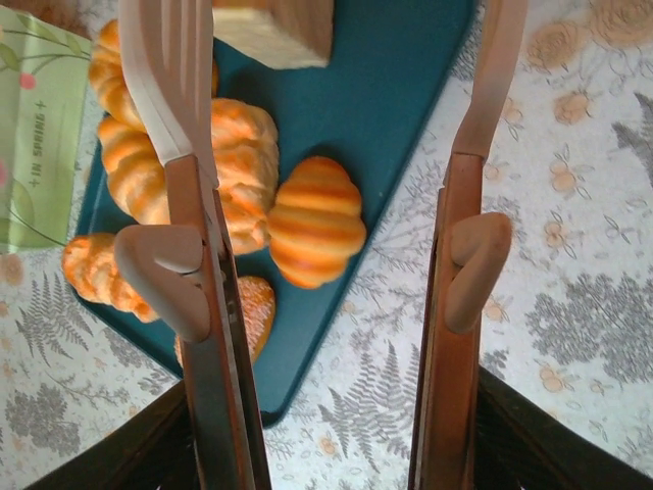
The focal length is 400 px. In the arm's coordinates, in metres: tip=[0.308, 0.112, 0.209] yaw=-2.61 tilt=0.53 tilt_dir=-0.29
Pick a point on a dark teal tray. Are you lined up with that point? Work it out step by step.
Dark teal tray: at (378, 112)
Going straight down, the gripper lands at: (438, 269)
Error right in the image ~ -0.040 m
Error up in the image ~ 0.111 m
Image right, in the arm's axes = (cos(yaw), sin(yaw)) = (cos(-2.61), sin(-2.61)) = (-0.862, -0.507)
Image up, in the arm's axes = (-sin(yaw), cos(yaw)) = (0.507, -0.862)
Move = error right * image right + error up * image up = -0.040 * (-0.862, -0.507) + 0.111 * (0.507, -0.862) = (0.091, -0.075) m
New position = tip + move = (0.308, 0.112) + (0.091, -0.075) = (0.399, 0.037) m
Length of the move = sqrt(0.091**2 + (-0.075)**2) = 0.118 m
Lined up (within 0.02 m)? 0.118 >= 0.02, so no
